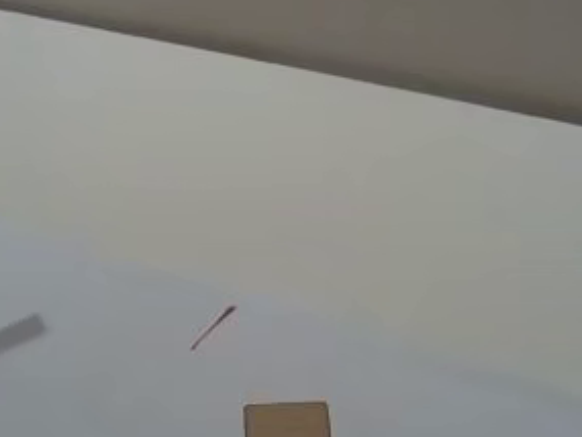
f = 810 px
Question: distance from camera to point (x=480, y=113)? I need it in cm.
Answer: 33 cm

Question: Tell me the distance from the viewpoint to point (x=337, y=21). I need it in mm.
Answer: 357 mm

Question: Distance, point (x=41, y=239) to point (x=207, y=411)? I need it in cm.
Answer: 10 cm

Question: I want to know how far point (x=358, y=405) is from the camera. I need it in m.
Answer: 0.24 m

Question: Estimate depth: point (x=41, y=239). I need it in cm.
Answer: 30 cm

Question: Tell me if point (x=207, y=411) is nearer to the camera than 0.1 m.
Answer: no

